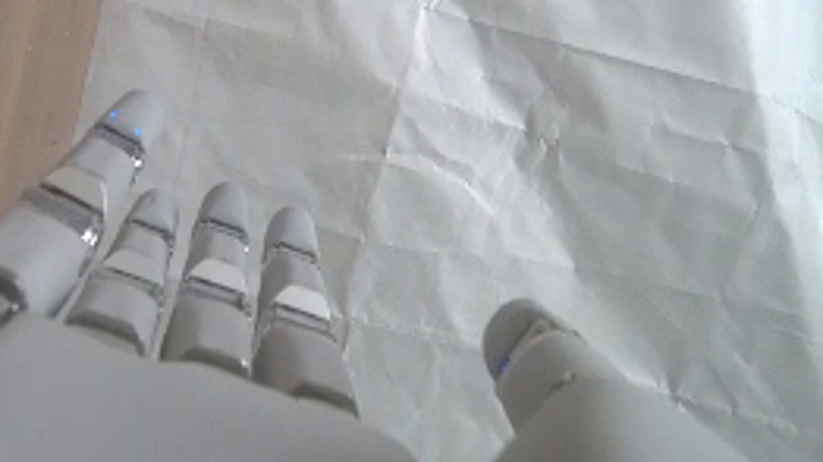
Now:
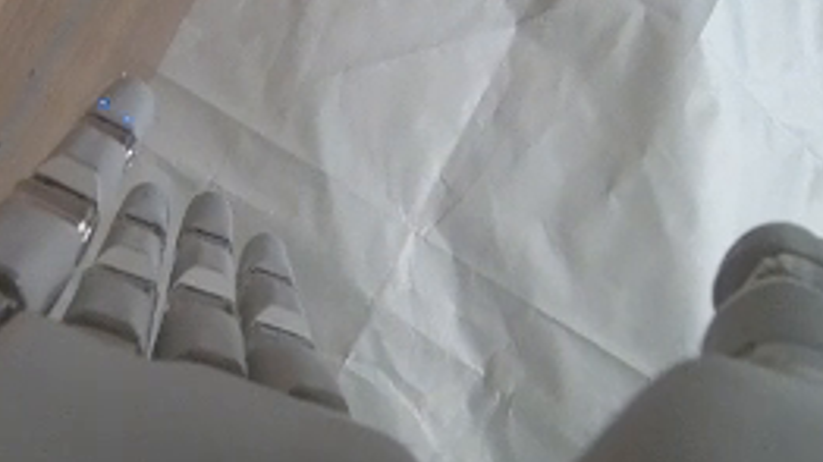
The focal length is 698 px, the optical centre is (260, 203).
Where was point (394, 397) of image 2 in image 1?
[440, 177]
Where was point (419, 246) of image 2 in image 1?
[432, 20]
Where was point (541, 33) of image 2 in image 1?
out of view
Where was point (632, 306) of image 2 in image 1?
[664, 11]
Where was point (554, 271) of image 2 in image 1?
[576, 1]
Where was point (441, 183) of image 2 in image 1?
out of view
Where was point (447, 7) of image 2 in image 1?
out of view
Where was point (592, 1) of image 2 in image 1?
out of view
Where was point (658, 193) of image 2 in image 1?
out of view
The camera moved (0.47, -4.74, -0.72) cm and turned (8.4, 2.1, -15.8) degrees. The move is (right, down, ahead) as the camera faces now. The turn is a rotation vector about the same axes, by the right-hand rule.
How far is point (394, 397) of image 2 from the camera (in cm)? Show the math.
In image 1: (440, 177)
Lens distortion: small, but non-square pixels can throw off triangulation
Estimated depth ≈ 58.0 cm
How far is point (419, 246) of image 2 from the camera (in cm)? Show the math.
In image 1: (432, 20)
Lens distortion: small, but non-square pixels can throw off triangulation
Estimated depth ≈ 58.1 cm
